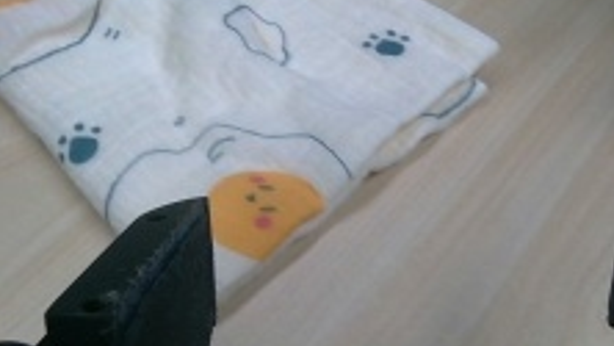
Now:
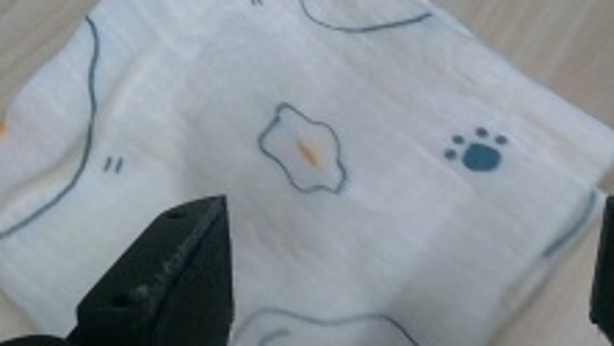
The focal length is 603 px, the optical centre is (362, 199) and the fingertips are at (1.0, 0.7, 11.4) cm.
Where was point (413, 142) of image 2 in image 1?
[340, 37]
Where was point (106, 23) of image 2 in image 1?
out of view
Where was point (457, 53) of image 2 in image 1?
out of view
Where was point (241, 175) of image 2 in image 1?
[208, 38]
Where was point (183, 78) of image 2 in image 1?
out of view
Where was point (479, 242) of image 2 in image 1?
[385, 97]
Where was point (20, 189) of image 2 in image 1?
[41, 36]
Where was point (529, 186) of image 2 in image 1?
[424, 66]
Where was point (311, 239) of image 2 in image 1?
[258, 85]
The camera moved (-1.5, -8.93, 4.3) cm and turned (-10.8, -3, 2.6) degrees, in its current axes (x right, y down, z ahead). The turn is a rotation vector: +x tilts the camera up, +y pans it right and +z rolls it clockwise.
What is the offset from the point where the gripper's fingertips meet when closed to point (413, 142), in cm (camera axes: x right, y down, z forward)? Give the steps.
Match in image 1: (340, 37)
Lens distortion: small
Corrected for the turn = (340, 37) rotated by (10.8, 3, -2.6) degrees = (361, -92)
Shift in y = -92 - 142 = -234 px
Pixels from centre = -92 - 199 = -291 px
Depth = (focal length * move down - pixels from centre * move ahead) / shift = (603 * (-8.93) - (-291) * 4.3) / (-234) = (-5384.79 - (-1251.3)) / (-234) = -4133.49 / (-234) = 17.7 cm
Right of the camera = (x - centre x) * depth / focal length = (413 - 362) * 17.7 / 603 = 1.5 cm
Down from the camera = (y - centre y) * depth / focal length = (142 - 199) * 17.7 / 603 = -1.7 cm
From the fingertips = (right, down, depth) - fingertips = (1.5, -1.7, 17.7) - (1.0, 0.7, 11.4) = (0.5, -2.4, 6.3) cm
Would closing now pinch that exact spot? no
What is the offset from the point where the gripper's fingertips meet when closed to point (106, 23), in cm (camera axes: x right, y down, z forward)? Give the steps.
Match in image 1: out of view, so can't triangulate
Estimated depth: about 17.5 cm
Right of the camera = (x - centre x) * depth / focal length = (106 - 362) * 17.5 / 603 = -7.4 cm
Down from the camera = (y - centre y) * depth / focal length = (23 - 199) * 17.5 / 603 = -5.1 cm
From the fingertips = (right, down, depth) - fingertips = (-7.4, -5.1, 17.5) - (1.0, 0.7, 11.4) = (-8.4, -5.8, 6.1) cm
Would closing now pinch that exact spot? no
